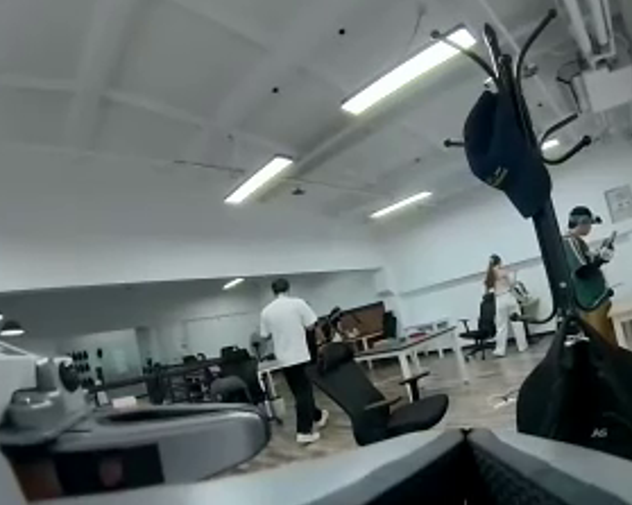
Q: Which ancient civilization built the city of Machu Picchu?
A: The Inca
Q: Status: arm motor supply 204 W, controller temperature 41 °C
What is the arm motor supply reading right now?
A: The arm motor supply reads 204 W.
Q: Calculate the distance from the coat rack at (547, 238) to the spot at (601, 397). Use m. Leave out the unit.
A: 0.33
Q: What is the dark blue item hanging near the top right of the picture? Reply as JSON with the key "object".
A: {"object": "cap"}
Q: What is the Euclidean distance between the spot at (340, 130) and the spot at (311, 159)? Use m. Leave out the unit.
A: 0.62
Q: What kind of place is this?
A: It looks like an open office or workshop space with desks and chairs.
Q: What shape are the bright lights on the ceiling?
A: Long, thin rectangles
